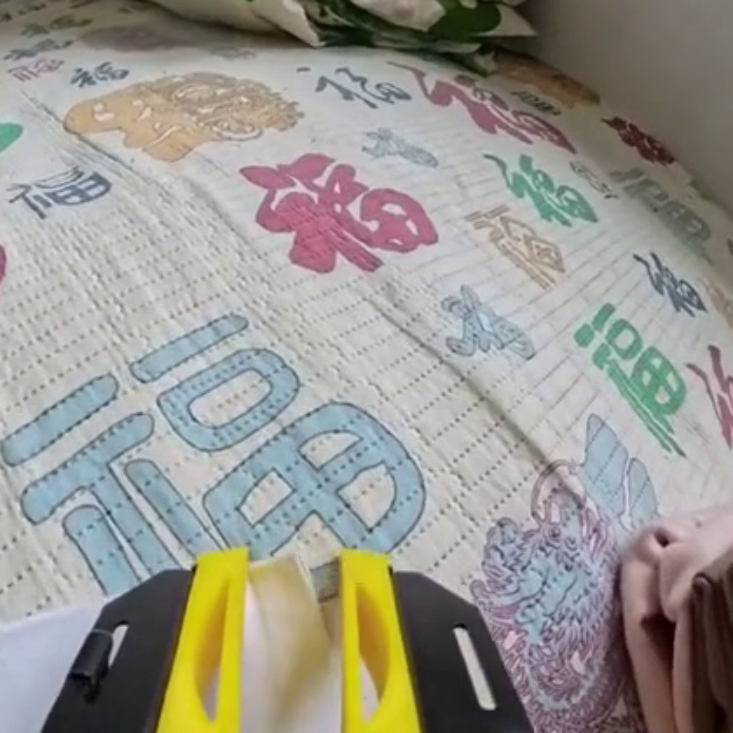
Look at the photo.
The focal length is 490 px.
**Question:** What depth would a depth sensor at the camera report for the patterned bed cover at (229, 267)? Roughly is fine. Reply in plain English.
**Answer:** The camera is 326 mm from the patterned bed cover at (229, 267).

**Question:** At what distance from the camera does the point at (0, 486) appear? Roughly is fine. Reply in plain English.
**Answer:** The depth is 189 mm.

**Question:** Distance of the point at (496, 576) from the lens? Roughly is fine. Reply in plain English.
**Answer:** About 234 mm.

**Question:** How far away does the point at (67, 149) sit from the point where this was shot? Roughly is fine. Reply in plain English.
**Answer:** 398 mm, roughly.

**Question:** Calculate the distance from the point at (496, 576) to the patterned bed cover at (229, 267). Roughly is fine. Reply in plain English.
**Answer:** They're about 251 mm apart.

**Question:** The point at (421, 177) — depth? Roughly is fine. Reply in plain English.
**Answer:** The camera is 494 mm from the point at (421, 177).

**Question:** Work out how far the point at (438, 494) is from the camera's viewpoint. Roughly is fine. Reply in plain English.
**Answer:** 255 mm or so.

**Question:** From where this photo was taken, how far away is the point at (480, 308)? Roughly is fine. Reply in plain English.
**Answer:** Maybe 373 mm.

